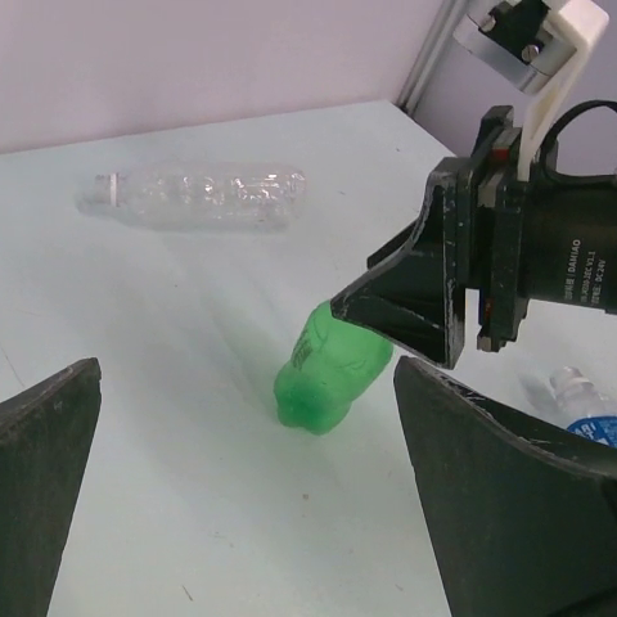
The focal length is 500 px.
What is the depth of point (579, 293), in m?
0.21
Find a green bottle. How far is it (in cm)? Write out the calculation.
Pixel: (339, 356)
Edge pixels: (292, 354), (357, 396)
Size in the image = sqrt((357 - 292)**2 + (396 - 354)**2) = 77 px
Real size ~ 5.3 cm
Distance = focal length * real size / size in the image = 500 * 5.3 / 77 = 34.4 cm
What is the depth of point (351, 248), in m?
0.56
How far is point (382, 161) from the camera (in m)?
0.69
